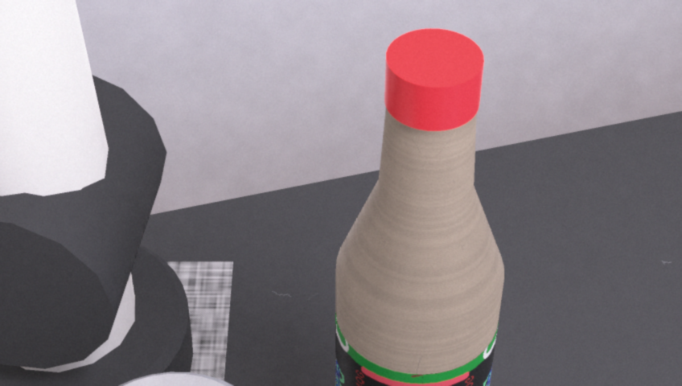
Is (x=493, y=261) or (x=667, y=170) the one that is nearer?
(x=493, y=261)

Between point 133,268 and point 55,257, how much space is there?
0.118 meters

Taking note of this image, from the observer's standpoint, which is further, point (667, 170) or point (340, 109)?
point (340, 109)

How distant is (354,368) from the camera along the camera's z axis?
454 mm

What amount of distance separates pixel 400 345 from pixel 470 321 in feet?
0.084

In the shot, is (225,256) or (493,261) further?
(225,256)

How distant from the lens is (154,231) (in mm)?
653

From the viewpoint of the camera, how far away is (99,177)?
493 mm

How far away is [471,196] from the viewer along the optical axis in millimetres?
414

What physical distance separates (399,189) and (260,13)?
0.608 m

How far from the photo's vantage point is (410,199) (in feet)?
1.321

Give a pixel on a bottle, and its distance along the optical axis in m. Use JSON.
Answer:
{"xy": [422, 232], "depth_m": 0.408}

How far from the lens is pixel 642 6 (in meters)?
1.102

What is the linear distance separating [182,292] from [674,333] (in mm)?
237

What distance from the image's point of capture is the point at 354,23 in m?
1.022

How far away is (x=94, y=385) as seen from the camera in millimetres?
534

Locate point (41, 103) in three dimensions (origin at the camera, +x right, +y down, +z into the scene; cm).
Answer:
(-10.8, -3.2, 44.9)

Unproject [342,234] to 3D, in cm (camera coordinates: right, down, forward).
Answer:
(0.1, 2.2, 65.2)
